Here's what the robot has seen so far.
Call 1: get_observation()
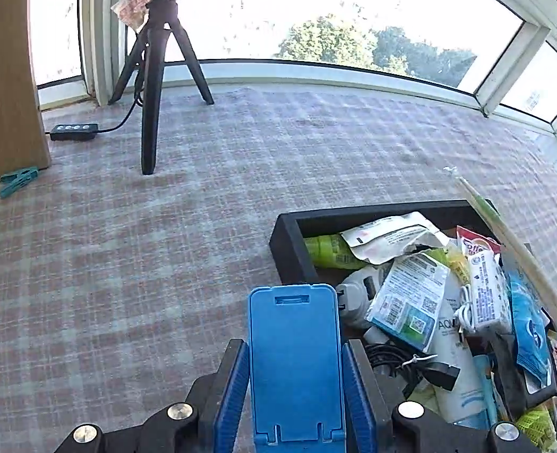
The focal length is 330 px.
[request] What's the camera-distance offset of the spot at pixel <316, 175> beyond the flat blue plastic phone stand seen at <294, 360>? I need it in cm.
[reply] approx. 28.2 cm
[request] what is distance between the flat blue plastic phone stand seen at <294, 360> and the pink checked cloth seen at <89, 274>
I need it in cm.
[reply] approx. 22.8 cm
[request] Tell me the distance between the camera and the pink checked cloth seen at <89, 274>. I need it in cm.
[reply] approx. 25.5 cm
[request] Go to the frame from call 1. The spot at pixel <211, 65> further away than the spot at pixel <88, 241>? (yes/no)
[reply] yes
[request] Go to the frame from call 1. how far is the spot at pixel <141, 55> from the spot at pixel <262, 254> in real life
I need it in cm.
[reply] approx. 27.1 cm
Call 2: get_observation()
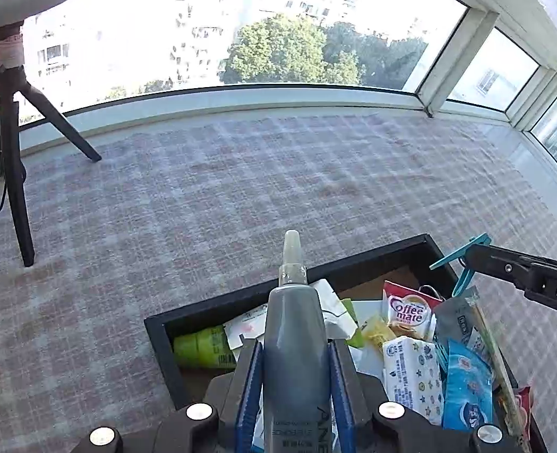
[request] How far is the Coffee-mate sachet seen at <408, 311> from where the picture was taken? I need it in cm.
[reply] approx. 28.4 cm
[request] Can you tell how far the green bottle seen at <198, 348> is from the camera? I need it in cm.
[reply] approx. 23.2 cm
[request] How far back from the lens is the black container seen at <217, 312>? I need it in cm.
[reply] approx. 24.3 cm
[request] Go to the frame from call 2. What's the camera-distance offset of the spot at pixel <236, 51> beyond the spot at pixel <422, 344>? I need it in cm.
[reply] approx. 23.1 cm
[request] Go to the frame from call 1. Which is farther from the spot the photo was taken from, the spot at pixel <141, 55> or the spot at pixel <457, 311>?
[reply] the spot at pixel <141, 55>
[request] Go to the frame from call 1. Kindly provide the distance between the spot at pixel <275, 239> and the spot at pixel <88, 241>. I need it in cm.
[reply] approx. 17.9 cm
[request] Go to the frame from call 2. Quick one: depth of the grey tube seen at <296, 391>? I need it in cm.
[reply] approx. 10.1 cm
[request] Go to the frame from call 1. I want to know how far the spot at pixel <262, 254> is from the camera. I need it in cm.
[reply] approx. 30.8 cm
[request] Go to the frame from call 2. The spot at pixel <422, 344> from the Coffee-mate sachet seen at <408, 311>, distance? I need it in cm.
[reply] approx. 6.9 cm
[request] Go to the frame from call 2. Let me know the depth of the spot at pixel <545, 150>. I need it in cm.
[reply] approx. 100.0 cm
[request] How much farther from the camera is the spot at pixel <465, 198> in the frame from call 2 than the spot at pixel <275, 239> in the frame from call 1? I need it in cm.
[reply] 23.8 cm
